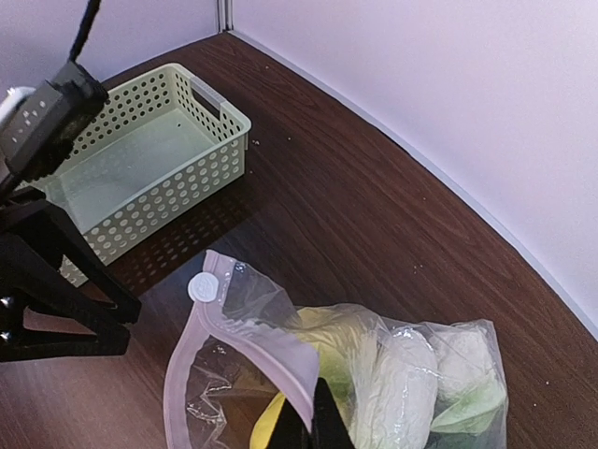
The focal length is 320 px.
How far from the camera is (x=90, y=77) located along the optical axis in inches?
4.14

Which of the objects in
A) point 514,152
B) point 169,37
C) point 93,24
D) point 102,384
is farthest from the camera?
point 169,37

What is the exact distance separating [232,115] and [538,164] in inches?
15.72

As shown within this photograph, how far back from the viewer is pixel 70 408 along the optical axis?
9.00 inches

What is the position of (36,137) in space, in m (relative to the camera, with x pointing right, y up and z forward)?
(-0.108, 0.035, 0.093)

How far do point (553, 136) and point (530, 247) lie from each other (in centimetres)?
18.3

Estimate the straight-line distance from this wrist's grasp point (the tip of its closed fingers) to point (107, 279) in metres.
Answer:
0.120

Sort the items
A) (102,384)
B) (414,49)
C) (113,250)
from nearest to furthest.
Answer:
(102,384)
(113,250)
(414,49)

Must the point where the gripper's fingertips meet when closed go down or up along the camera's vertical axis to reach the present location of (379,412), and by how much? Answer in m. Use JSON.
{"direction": "down", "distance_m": 0.074}

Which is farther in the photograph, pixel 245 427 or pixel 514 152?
pixel 514 152

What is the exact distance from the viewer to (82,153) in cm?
38.4

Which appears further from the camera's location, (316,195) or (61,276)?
(316,195)

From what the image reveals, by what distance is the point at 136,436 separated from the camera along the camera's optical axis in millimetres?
231

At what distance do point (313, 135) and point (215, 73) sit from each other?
0.792 feet

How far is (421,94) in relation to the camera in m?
0.427

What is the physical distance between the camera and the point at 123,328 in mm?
126

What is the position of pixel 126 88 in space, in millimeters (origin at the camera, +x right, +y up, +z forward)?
(-252, 191, 375)

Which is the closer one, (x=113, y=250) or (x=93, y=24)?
(x=113, y=250)

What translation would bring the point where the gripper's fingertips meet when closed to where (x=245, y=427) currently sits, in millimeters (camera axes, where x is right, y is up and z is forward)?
(-56, -136, 159)

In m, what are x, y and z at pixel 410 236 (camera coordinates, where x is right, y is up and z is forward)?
(0.135, -0.017, 0.386)

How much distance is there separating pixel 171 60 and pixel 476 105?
1.854 feet

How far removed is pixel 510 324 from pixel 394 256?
0.601 ft

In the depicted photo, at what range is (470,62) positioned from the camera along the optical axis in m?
0.340

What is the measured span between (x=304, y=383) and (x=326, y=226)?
0.985 feet

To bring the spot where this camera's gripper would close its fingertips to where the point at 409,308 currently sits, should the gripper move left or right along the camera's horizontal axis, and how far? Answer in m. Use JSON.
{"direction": "right", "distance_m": 0.117}

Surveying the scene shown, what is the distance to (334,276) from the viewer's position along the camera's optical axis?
1.138 feet

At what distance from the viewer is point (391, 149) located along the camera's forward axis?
464 mm
